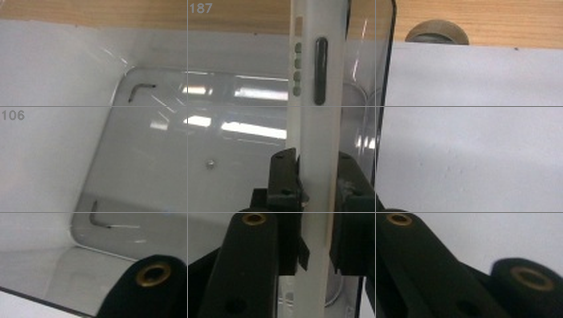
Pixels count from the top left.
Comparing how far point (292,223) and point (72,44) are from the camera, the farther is point (72,44).
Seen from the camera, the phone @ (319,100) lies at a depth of 0.073 m.
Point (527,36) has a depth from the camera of 0.229 m.
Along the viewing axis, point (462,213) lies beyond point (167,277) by 0.131 m.
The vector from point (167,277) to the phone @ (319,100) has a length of 0.053 m.
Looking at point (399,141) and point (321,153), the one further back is point (399,141).
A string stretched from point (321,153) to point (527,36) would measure 0.258 m.
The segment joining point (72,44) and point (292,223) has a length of 0.336 m.
